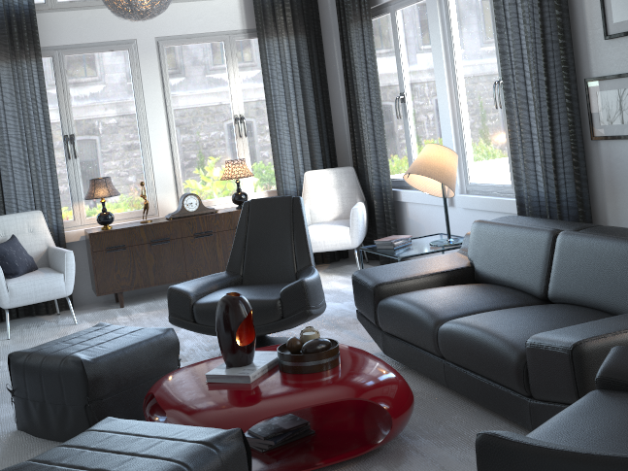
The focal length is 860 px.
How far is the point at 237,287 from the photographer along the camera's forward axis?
16.1 feet

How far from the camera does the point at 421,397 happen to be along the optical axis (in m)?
3.77

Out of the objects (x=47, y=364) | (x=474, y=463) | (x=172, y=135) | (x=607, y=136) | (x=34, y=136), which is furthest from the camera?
(x=172, y=135)

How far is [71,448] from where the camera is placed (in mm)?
2587

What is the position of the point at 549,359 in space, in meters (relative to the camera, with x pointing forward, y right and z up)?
(2.95, 0.79, -0.41)

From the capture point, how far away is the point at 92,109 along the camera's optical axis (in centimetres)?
686

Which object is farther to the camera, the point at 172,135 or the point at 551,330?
the point at 172,135

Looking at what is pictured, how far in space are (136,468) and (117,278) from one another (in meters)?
4.31

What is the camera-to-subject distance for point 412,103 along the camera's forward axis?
259 inches

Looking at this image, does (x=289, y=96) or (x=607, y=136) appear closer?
(x=607, y=136)

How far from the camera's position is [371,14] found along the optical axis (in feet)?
21.8

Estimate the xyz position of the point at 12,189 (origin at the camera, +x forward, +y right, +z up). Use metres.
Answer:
(6.60, -2.34, 0.35)

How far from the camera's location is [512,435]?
2136 mm

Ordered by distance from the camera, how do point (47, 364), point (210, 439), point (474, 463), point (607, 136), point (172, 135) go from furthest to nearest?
point (172, 135) → point (607, 136) → point (47, 364) → point (474, 463) → point (210, 439)

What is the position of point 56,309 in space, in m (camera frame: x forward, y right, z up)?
(6.64, -1.98, -0.56)

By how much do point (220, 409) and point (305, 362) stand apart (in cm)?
39

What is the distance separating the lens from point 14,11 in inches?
254

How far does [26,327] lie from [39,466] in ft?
13.3

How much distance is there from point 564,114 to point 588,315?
1.54m

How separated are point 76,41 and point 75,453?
16.0 feet

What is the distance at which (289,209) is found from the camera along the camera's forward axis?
5.07 m

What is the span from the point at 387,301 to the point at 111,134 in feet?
11.8
